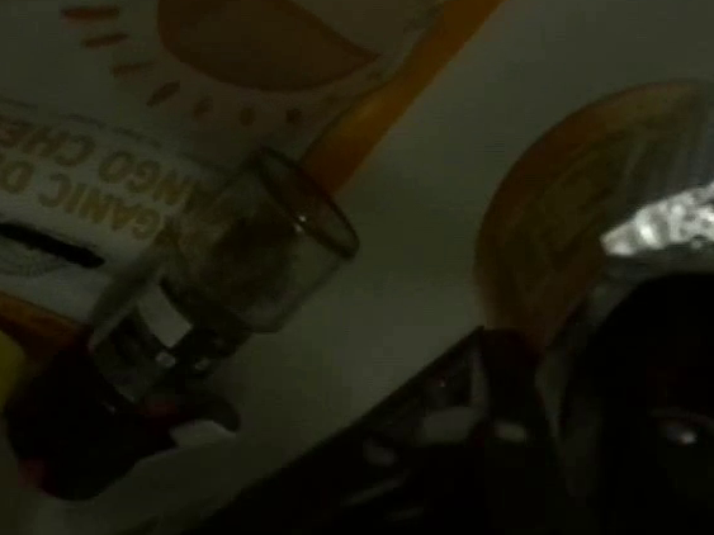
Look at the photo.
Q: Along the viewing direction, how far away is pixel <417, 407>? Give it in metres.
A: 0.319 meters
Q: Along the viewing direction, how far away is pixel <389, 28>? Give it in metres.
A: 0.228 meters
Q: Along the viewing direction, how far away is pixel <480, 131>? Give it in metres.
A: 0.283 meters
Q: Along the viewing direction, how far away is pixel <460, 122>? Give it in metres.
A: 0.282 meters
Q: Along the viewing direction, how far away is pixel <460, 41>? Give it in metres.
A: 0.267 meters
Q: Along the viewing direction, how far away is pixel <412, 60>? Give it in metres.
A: 0.270 meters
